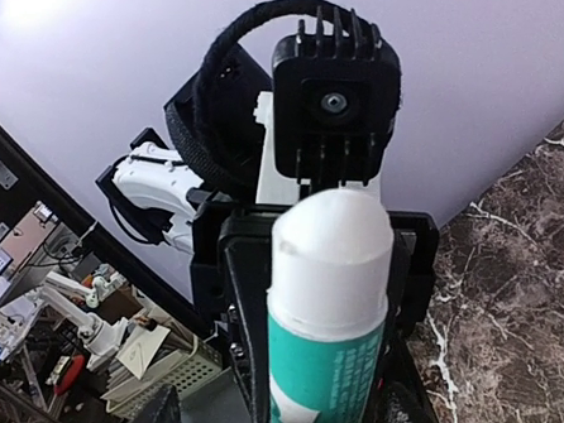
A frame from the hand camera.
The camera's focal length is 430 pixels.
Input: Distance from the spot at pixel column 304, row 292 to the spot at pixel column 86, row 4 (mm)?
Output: I get 606 millimetres.
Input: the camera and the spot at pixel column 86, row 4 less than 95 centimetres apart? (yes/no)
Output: Yes.
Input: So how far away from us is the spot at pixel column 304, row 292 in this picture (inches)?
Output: The spot at pixel column 304, row 292 sits about 2.9 inches away.
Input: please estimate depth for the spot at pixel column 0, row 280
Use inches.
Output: Close to 136.4 inches.
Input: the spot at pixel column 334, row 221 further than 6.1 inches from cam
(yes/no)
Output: No.
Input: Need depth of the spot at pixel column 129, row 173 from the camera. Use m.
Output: About 0.429 metres from the camera.
